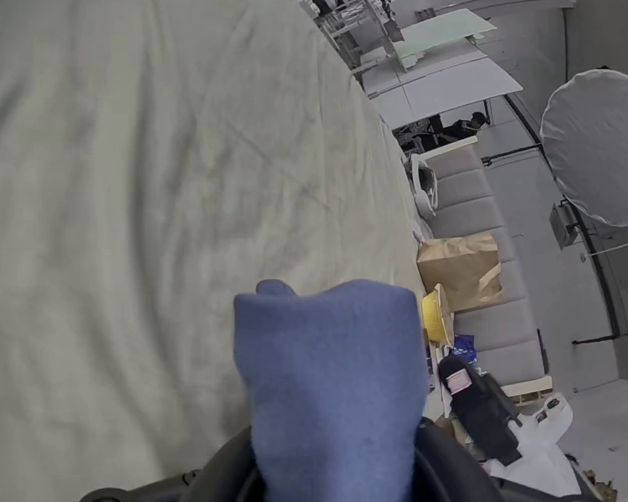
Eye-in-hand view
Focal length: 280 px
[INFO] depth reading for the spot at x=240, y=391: 17.9cm
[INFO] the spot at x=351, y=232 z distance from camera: 44.1cm
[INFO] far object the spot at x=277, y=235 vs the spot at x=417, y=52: The spot at x=417, y=52
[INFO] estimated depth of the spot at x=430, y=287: 81.3cm
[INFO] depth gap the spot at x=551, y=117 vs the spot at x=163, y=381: 84.9cm
